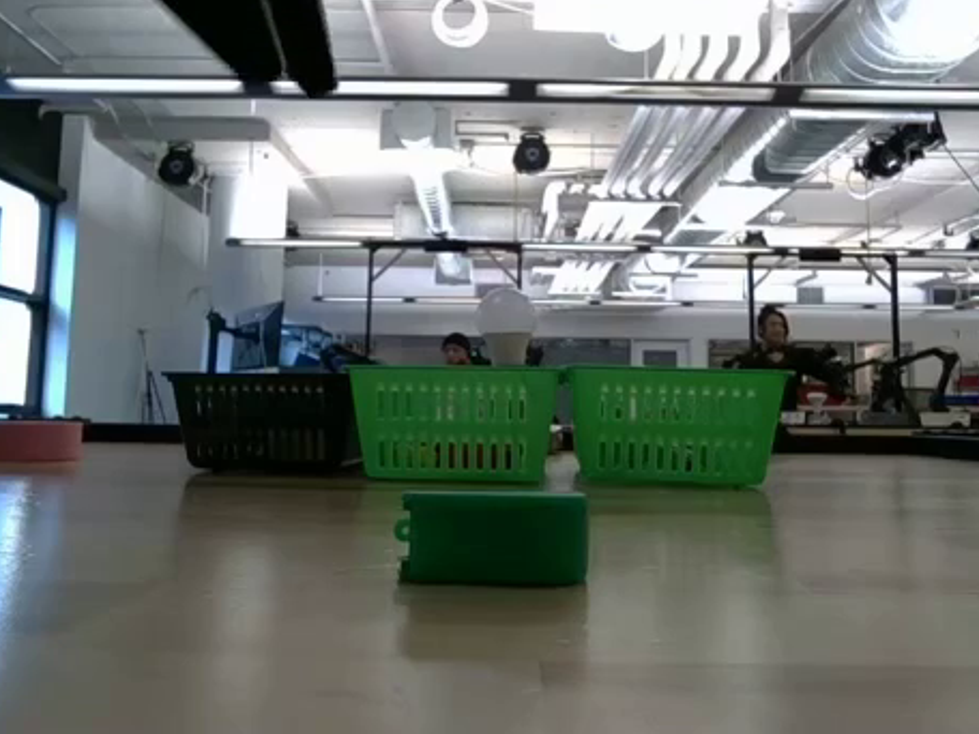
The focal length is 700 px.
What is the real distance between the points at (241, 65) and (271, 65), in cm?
0.7
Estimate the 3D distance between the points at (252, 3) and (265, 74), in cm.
1.6
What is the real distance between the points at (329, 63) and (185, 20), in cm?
6.8
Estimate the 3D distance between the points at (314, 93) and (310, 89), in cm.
0.2
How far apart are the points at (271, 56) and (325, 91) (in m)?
0.061
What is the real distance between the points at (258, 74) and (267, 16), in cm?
1.4
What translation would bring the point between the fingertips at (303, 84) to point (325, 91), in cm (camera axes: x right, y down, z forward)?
0.0, -0.8, 2.7
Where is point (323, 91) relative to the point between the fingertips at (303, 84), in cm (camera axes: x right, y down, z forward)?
-0.1, -0.8, 2.7
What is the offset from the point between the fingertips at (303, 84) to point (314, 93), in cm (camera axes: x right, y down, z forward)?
-0.4, -0.7, 2.7
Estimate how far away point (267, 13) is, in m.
0.172
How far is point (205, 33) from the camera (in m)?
0.172
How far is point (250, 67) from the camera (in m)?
0.177
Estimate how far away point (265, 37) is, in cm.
17.4
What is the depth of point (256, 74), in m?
0.178
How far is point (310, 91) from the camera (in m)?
0.236
